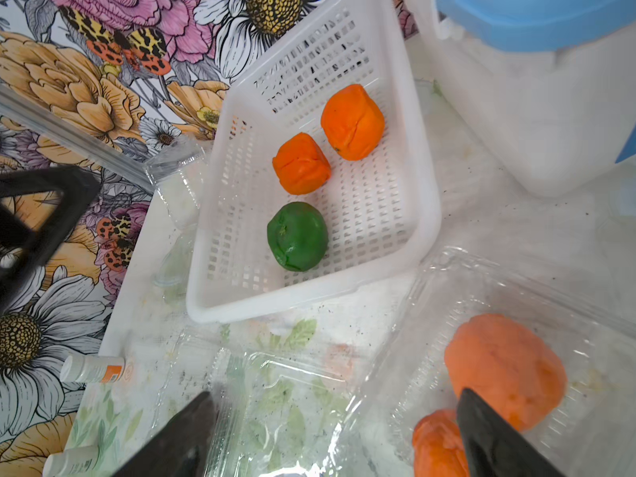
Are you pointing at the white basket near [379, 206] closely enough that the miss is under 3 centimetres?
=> no
